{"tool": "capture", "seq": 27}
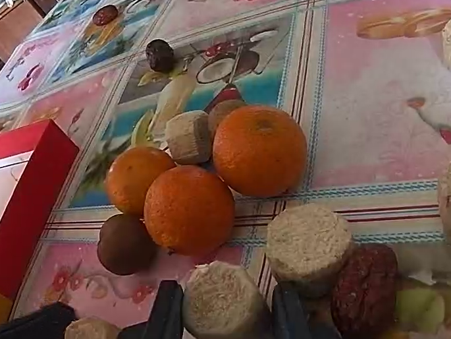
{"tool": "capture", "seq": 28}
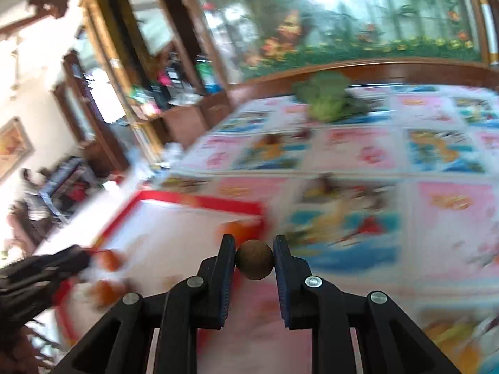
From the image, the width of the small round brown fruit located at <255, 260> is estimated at 2.1 centimeters.
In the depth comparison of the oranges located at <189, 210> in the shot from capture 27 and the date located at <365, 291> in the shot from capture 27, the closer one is the date.
